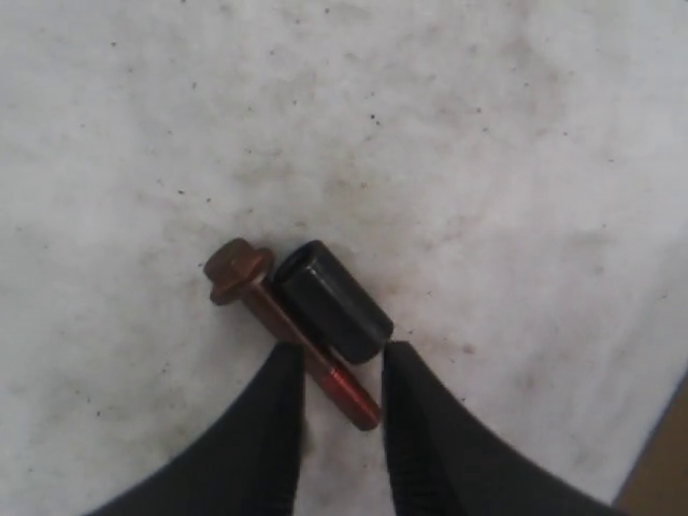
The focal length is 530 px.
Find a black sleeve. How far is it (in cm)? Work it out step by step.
Pixel: (330, 301)
Opposite edges: (289, 255), (376, 351)
Apparent span = √((376 − 289)² + (351 − 255)²) = 130 px
Physical span ≈ 3.6 cm
Depth = focal length × physical span ÷ apparent span = 530 × 3.6 ÷ 130 = 14.7 cm
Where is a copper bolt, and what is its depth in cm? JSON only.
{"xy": [281, 319], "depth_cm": 14.2}
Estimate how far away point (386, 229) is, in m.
0.152
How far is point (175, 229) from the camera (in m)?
0.145
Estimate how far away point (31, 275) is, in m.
0.144
